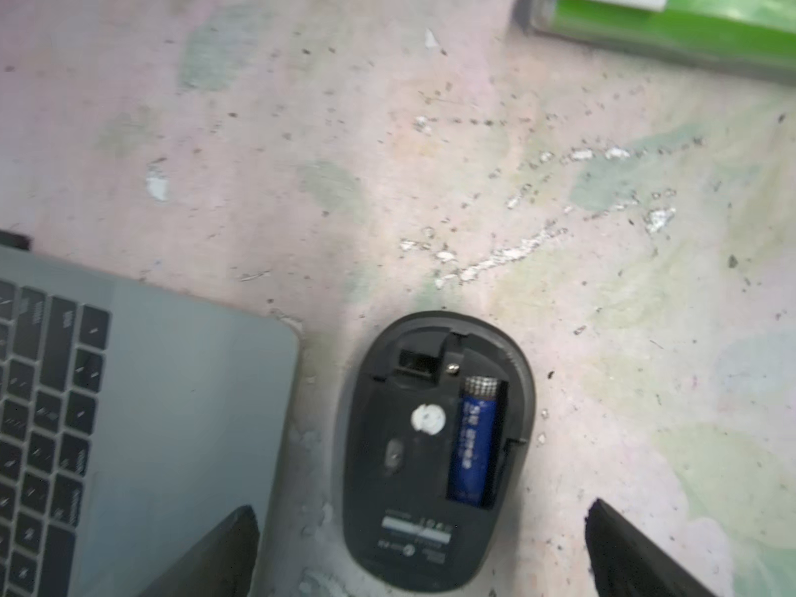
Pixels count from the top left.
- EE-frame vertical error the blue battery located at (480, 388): 2.1 cm up
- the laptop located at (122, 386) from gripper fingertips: 15.0 cm
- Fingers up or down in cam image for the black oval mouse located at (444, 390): up
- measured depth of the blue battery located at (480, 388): 10.7 cm
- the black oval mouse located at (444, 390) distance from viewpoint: 10.6 cm
